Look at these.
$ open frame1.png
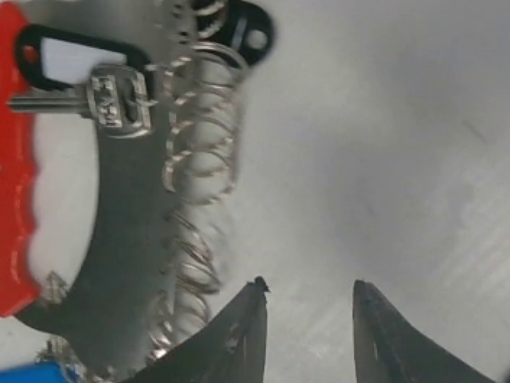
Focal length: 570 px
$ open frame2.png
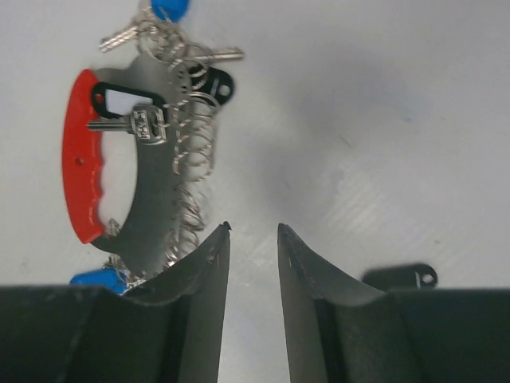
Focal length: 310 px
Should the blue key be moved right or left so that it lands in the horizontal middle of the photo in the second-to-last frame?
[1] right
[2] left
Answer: 1
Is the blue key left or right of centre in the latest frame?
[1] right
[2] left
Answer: 2
